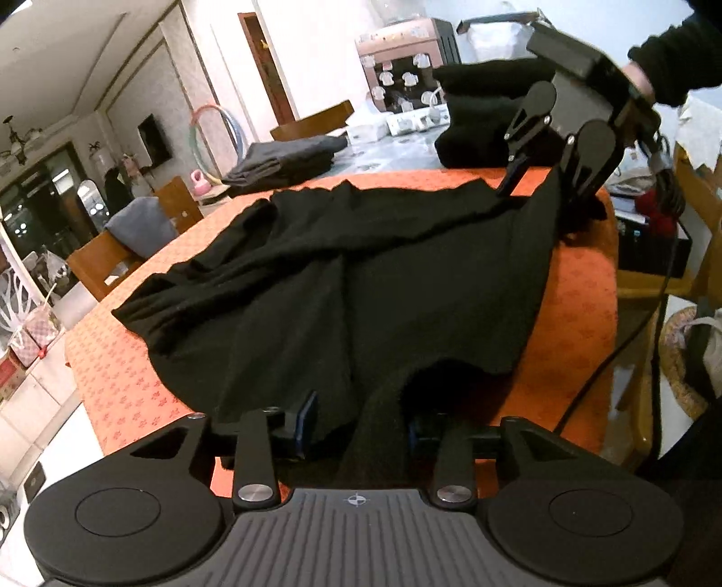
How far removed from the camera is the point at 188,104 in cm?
271.7

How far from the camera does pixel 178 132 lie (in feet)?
10.16

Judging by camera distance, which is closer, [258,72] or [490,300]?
[490,300]

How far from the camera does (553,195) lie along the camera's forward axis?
245 mm

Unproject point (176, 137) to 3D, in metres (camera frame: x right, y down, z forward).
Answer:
(-2.089, -2.084, 3.157)

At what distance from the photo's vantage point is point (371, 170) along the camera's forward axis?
0.64 meters

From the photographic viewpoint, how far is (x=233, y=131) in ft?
8.83

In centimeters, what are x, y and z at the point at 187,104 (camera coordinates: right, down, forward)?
(-175.7, -221.4, 272.4)

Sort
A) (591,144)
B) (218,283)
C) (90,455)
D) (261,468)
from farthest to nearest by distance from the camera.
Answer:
(90,455) > (218,283) > (591,144) > (261,468)

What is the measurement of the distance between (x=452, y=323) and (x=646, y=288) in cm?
78.6

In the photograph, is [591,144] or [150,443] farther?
[591,144]

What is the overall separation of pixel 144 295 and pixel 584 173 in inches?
21.25

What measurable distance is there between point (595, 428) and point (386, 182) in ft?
1.65

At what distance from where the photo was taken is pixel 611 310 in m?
0.22

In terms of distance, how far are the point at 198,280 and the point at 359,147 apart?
2.162ft

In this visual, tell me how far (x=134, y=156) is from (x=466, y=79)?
16.477ft

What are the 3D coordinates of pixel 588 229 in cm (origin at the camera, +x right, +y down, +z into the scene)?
(25.4, -9.6, 30.1)

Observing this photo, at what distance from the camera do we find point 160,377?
27.1cm

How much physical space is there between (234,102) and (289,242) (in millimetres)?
3015

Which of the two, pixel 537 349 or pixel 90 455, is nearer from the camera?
pixel 537 349

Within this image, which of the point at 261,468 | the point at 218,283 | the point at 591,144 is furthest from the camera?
the point at 218,283

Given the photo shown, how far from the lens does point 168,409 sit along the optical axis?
10.22 inches

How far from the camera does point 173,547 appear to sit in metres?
0.04
